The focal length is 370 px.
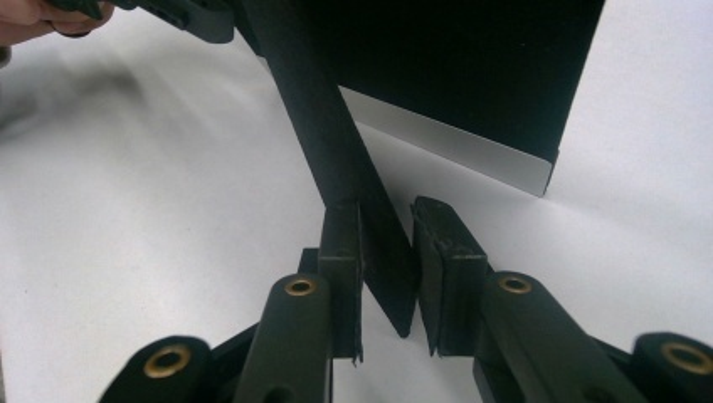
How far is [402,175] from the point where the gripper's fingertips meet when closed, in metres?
0.059

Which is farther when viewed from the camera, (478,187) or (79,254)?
(79,254)

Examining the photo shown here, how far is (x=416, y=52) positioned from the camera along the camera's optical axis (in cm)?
12.7

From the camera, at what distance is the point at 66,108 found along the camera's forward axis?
24.9cm

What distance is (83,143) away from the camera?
0.224 metres

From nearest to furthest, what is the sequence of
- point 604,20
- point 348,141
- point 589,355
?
point 589,355 < point 348,141 < point 604,20

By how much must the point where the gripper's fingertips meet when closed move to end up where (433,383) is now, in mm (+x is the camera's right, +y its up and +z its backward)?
(16, -51, -5)

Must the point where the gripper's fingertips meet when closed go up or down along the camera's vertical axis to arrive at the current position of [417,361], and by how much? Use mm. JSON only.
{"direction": "down", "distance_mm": 45}

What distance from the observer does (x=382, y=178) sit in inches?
6.59

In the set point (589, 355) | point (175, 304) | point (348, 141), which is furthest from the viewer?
point (175, 304)

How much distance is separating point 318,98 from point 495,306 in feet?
0.227

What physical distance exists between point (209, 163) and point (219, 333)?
9.3 centimetres

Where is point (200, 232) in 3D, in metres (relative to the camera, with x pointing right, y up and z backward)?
(-0.072, -0.014, -0.170)

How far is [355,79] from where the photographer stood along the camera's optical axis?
16.2 cm

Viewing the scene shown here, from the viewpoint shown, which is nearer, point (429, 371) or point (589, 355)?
point (589, 355)

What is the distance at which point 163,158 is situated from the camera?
204mm

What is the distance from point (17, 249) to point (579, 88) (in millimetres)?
293

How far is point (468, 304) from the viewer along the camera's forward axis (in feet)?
0.246

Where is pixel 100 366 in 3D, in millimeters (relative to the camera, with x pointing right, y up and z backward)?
(-100, -65, -142)

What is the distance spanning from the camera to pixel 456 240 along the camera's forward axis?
0.079 metres

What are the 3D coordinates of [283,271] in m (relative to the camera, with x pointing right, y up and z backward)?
(-0.029, -0.028, -0.150)

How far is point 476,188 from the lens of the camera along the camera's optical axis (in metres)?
0.155

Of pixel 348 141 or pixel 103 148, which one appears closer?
pixel 348 141

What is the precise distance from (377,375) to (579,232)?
0.091 meters

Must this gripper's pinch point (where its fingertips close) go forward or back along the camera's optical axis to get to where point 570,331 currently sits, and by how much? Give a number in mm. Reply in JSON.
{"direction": "back", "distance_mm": 55}

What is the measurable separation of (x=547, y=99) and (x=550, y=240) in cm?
5.5

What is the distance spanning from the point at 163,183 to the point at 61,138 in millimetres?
100
